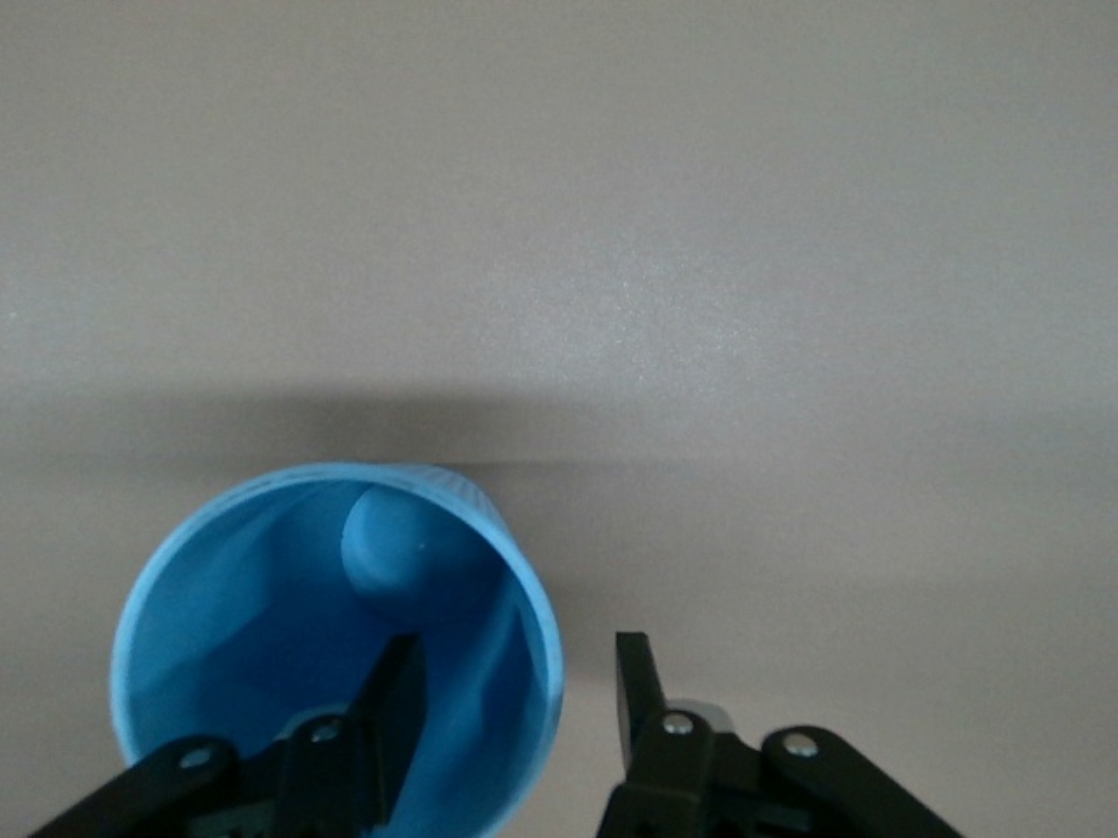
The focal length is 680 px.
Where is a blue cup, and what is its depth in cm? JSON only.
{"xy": [257, 620], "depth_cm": 17.2}
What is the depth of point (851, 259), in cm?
22.7
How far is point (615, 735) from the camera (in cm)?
23.7
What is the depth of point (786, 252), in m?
0.226
